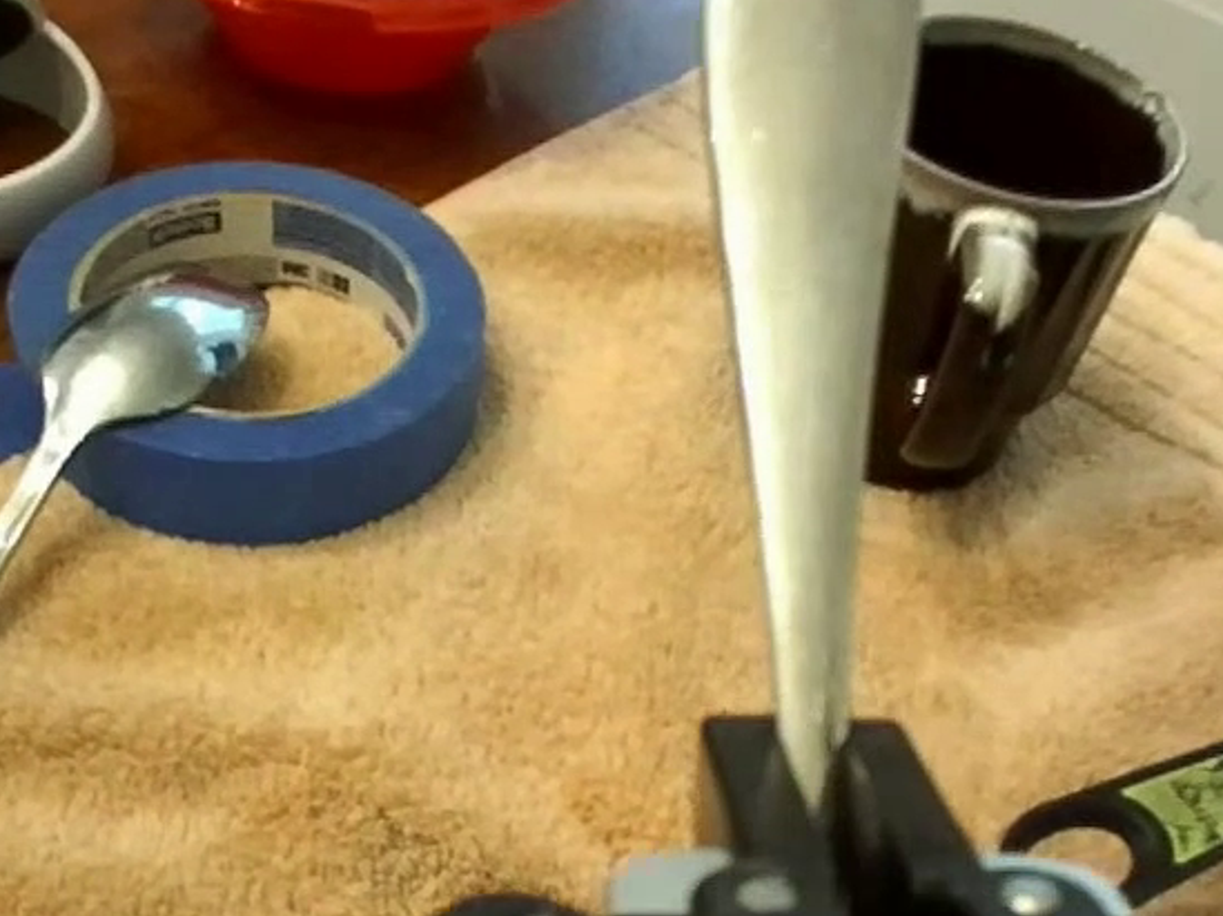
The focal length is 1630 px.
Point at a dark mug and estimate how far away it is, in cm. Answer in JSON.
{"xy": [1045, 150], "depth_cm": 38.1}
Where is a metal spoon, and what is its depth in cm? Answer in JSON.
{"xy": [154, 346], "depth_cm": 35.7}
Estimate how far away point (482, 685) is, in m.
0.344
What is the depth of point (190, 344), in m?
0.363
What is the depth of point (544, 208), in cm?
44.5
